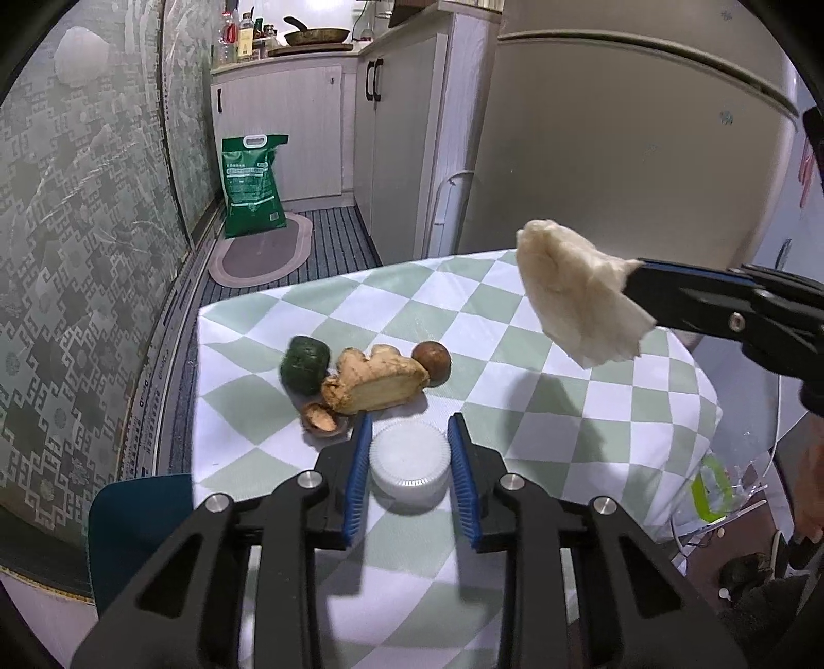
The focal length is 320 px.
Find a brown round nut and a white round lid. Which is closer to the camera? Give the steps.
Brown round nut: at (431, 361), depth ≈ 15.6 cm
White round lid: at (409, 461), depth ≈ 10.5 cm
Compare the depths: 10.5 < 15.6
Answer: white round lid
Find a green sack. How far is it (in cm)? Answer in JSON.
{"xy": [252, 180], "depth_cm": 100.7}
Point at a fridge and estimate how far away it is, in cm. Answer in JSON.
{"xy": [617, 155], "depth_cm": 19.4}
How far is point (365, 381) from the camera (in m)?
0.135
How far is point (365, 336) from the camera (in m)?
0.172
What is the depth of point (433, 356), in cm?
15.7
